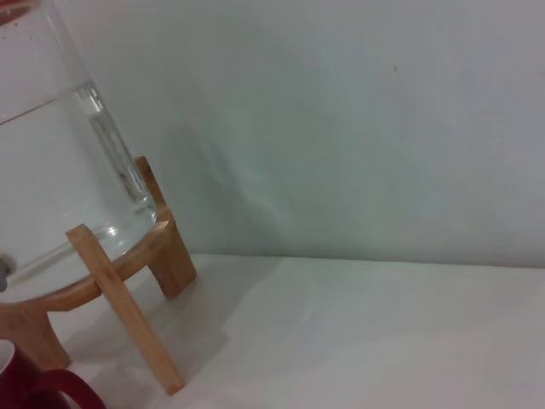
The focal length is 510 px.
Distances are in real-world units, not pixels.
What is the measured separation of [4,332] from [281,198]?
0.916 ft

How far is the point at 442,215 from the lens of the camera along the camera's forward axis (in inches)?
16.36

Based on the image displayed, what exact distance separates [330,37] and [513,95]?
0.443ft

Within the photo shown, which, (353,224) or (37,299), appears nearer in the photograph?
(37,299)

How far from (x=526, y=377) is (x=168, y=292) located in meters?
0.352

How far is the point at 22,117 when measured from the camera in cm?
34.9

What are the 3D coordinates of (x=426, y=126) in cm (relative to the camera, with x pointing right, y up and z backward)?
(11.0, 6.0, -38.5)

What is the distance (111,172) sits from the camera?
1.288 ft

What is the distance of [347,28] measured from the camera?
377 mm

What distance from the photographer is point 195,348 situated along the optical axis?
1.459 ft

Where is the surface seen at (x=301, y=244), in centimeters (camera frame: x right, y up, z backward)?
(2.3, -3.7, -51.7)

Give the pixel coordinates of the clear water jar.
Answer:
(60, 152)

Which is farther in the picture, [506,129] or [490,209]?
[490,209]

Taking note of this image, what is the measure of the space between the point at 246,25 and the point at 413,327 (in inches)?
10.54

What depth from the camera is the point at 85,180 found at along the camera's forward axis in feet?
1.235

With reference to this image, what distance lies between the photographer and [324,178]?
1.505 feet

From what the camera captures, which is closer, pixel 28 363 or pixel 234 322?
pixel 28 363

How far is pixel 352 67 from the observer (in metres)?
0.391
